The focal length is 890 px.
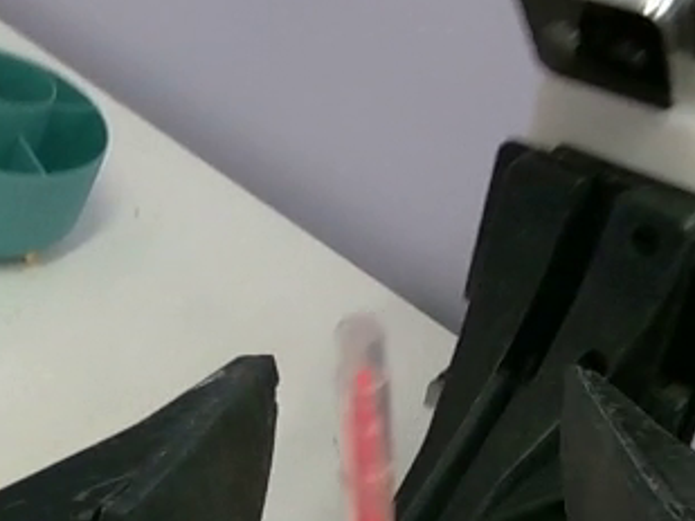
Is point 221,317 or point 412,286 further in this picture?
point 412,286

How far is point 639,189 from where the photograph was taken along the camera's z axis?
0.213 metres

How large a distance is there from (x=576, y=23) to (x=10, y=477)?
1.505ft

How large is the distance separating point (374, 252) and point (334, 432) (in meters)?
0.256

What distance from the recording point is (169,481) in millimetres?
97

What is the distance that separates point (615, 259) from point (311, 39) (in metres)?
0.659

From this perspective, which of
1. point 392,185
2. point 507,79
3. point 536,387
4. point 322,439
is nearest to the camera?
point 536,387

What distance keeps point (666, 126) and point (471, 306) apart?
6.8 cm

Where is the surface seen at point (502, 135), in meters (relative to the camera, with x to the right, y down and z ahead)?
(0.142, -0.113, 0.794)

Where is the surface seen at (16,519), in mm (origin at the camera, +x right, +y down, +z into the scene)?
(-30, 23, 82)

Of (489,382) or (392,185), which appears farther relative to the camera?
(392,185)

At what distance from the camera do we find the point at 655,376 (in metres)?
0.222

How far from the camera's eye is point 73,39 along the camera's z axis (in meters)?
0.926

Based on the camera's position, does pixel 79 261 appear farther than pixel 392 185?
No

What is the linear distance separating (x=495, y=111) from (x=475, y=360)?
0.599m

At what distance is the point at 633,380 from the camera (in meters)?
0.216

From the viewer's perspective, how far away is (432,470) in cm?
20.8

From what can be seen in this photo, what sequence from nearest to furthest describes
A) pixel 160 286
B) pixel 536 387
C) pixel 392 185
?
1. pixel 536 387
2. pixel 160 286
3. pixel 392 185

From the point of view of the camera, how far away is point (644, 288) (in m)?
0.204

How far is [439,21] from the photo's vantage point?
0.774 metres

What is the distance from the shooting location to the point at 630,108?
8.81 inches

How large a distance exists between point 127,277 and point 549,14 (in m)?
0.550

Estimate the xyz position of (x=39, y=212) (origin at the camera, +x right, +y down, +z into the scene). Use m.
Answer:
(-0.208, -0.033, 0.630)
